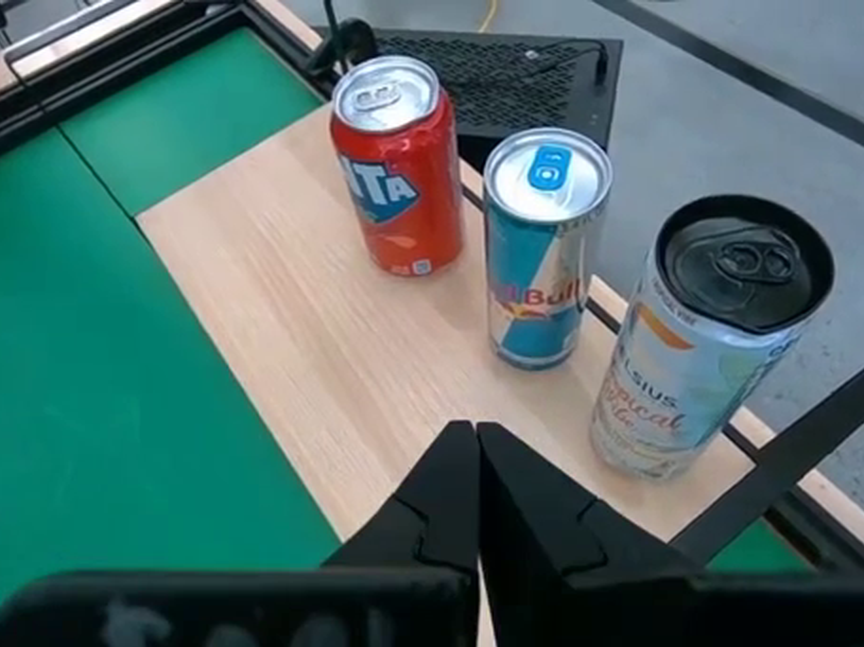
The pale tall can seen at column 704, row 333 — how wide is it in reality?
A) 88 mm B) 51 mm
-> B)
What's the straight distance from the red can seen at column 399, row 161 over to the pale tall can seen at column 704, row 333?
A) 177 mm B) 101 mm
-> A)
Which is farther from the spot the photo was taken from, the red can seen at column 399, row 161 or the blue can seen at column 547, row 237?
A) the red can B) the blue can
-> A)
